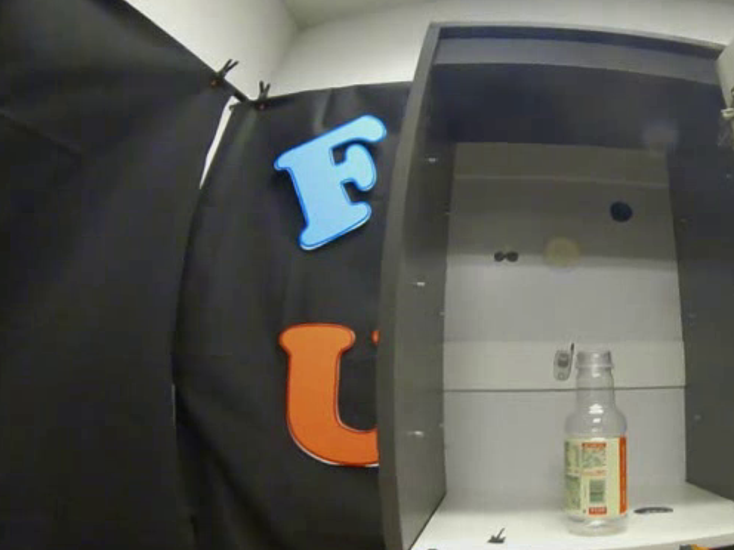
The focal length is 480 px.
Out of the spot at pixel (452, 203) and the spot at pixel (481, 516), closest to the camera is the spot at pixel (481, 516).
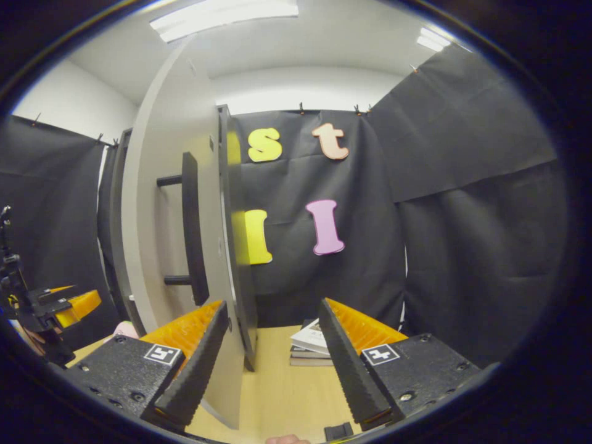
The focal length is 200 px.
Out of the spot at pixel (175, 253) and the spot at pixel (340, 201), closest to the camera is the spot at pixel (175, 253).
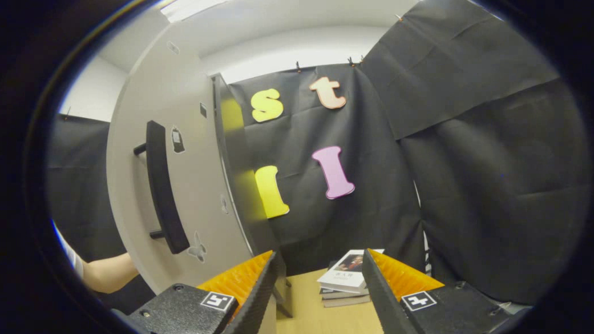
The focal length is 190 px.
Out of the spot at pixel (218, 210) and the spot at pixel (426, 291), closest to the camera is the spot at pixel (426, 291).
